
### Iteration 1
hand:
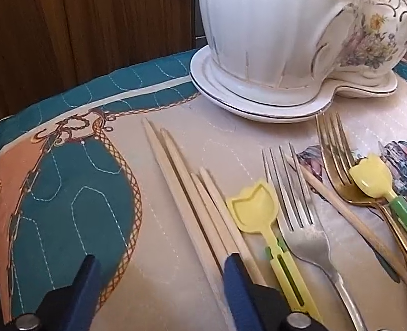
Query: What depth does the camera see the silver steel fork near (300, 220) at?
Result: 15.2 cm.
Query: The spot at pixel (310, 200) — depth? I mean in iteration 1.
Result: 16.1 cm.

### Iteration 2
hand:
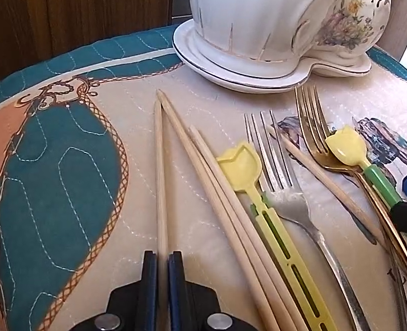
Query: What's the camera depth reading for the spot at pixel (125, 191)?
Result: 14.4 cm.

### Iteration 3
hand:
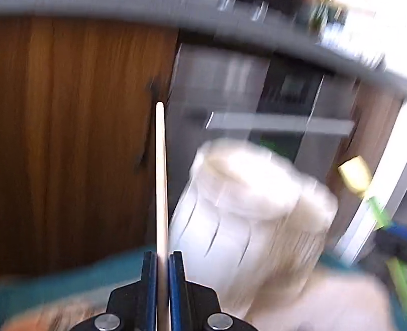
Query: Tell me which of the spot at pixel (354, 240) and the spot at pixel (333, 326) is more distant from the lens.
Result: The spot at pixel (354, 240).
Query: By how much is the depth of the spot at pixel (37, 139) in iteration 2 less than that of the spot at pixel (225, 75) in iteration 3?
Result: 37.3 cm.
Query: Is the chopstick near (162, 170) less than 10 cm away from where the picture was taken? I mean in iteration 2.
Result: No.

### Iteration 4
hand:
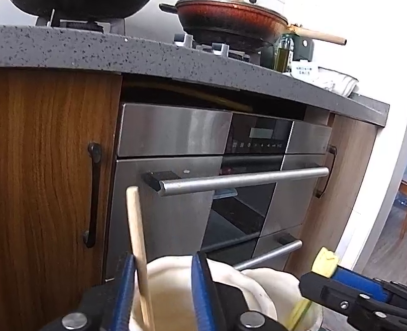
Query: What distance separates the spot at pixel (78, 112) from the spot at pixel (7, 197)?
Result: 13.5 cm.
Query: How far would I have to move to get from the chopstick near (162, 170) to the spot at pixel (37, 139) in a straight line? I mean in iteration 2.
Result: 7.2 cm.
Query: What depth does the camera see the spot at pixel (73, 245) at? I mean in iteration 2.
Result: 12.1 cm.
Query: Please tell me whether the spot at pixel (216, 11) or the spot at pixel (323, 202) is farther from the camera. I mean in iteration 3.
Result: The spot at pixel (216, 11).
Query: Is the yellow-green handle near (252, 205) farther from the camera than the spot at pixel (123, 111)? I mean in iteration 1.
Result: No.
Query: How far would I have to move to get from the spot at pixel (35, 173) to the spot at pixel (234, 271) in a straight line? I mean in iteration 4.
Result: 27.4 cm.
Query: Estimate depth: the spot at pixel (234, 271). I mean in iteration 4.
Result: 17.8 cm.
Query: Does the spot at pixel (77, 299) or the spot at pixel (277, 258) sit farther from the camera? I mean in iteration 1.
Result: The spot at pixel (277, 258).
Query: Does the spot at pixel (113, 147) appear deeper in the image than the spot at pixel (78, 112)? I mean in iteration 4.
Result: Yes.
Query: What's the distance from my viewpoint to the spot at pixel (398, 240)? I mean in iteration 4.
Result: 202.1 cm.
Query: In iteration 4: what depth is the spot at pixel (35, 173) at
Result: 33.2 cm.
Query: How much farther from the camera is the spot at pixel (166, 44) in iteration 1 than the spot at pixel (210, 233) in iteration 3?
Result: 24.1 cm.
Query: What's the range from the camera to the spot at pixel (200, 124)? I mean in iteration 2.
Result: 18.2 cm.
